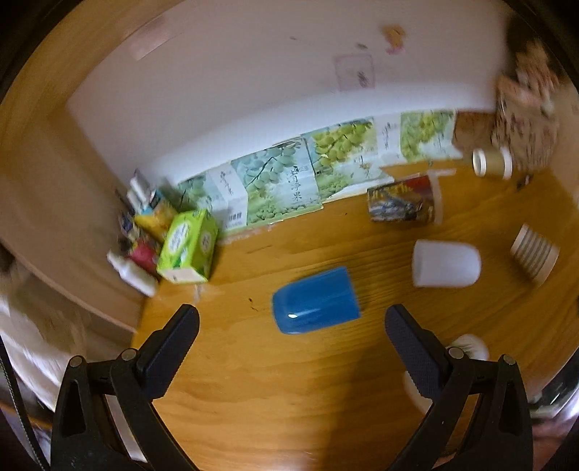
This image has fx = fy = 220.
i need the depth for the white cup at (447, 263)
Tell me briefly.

Looking through the camera, the white cup at (447, 263) is about 8.5 in away.

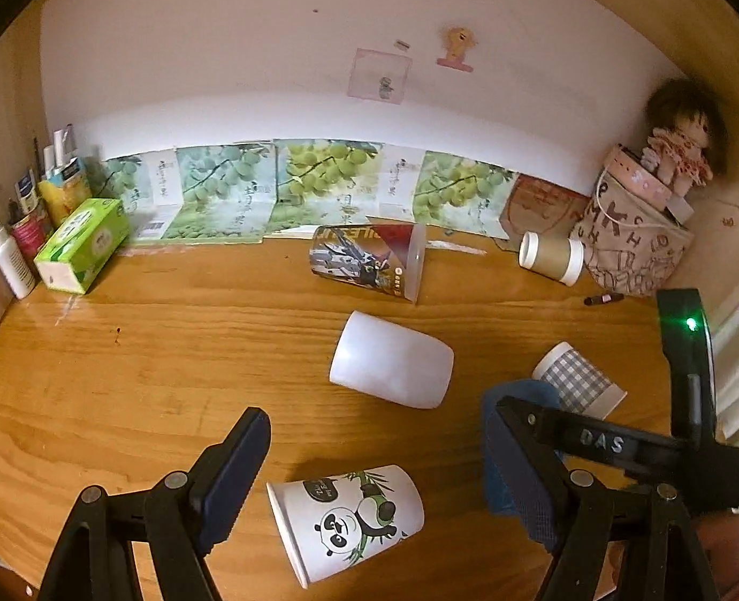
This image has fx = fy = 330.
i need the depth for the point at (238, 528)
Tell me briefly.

Looking through the camera, the point at (238, 528) is about 7.0 in away.

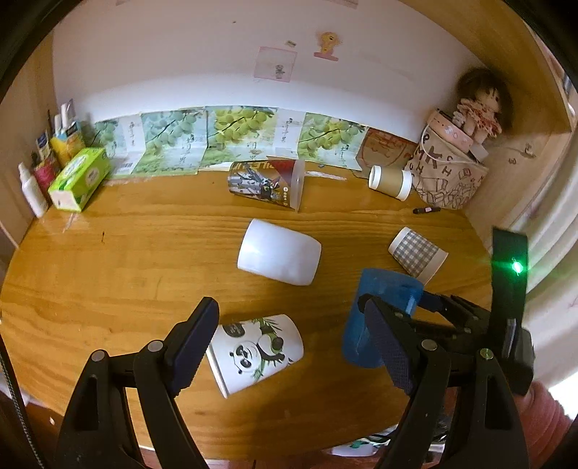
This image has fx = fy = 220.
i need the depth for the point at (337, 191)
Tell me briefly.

Looking through the camera, the point at (337, 191) is about 16.7 in away.

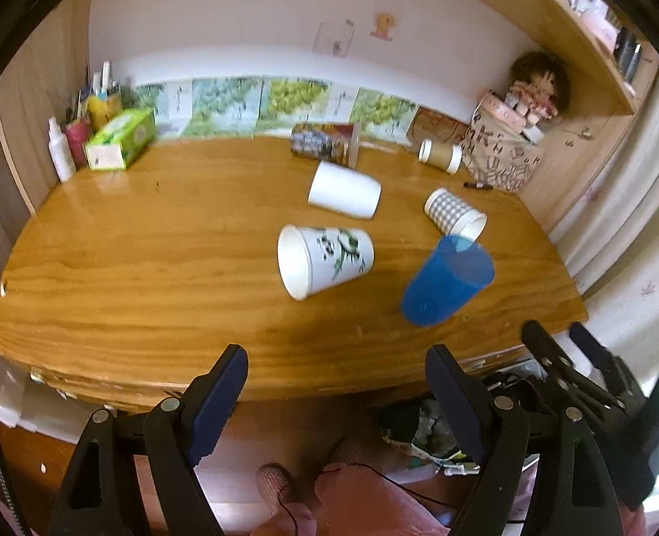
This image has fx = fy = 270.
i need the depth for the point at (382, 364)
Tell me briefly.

Looking through the camera, the point at (382, 364) is about 10.1 in away.

